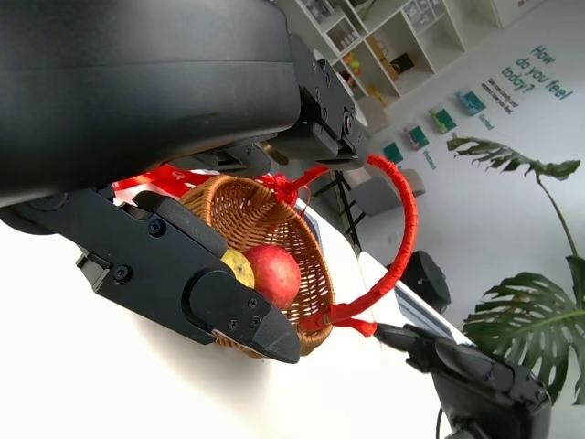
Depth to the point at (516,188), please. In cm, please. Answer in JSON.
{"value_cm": 266.3}
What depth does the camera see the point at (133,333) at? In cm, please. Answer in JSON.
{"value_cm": 28.8}
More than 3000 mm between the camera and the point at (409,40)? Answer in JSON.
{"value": true}
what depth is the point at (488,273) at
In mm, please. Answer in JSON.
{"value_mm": 2539}
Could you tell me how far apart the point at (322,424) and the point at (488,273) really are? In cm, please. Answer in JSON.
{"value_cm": 250.6}
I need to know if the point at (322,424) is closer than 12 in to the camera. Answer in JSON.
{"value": false}
